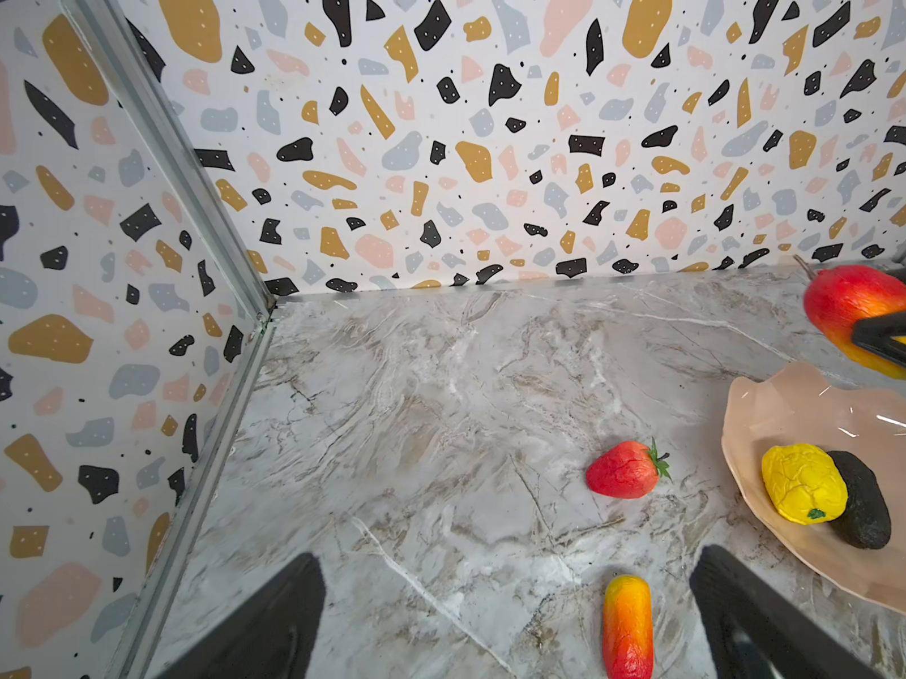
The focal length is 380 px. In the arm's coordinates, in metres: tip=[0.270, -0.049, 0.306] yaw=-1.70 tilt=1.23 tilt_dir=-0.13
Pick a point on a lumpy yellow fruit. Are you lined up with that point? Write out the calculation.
Lumpy yellow fruit: pixel (804, 482)
Going straight down, the gripper lands: below the image
Error right in the image ≈ 0.292 m
Error up in the image ≈ 0.139 m
Image right, in the arm's axes = (cos(yaw), sin(yaw)) = (cos(-1.70), sin(-1.70)) = (-0.129, -0.992)
Image up, in the arm's axes = (-sin(yaw), cos(yaw)) = (0.992, -0.129)
Move = error right * image right + error up * image up = 0.292 * (-0.129, -0.992) + 0.139 * (0.992, -0.129) = (0.100, -0.308) m
Goal = tip + move = (0.270, -0.049) + (0.100, -0.308) = (0.370, -0.357) m
Distance to move = sqrt(0.100^2 + (-0.308)^2) = 0.324 m
Lined up (within 0.02 m)? 0.324 >= 0.02, so no
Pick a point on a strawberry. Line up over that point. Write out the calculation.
Strawberry: pixel (624, 470)
Going straight down, the gripper lands: below the image
Error right in the image ≈ 0.129 m
Error up in the image ≈ 0.163 m
Image right, in the arm's axes = (cos(yaw), sin(yaw)) = (cos(-1.70), sin(-1.70)) = (-0.129, -0.992)
Image up, in the arm's axes = (-sin(yaw), cos(yaw)) = (0.992, -0.129)
Move = error right * image right + error up * image up = 0.129 * (-0.129, -0.992) + 0.163 * (0.992, -0.129) = (0.145, -0.149) m
Goal = tip + move = (0.270, -0.049) + (0.145, -0.149) = (0.415, -0.198) m
Distance to move = sqrt(0.145^2 + (-0.149)^2) = 0.208 m
Lined up already (within 0.02 m)? 0.208 >= 0.02, so no
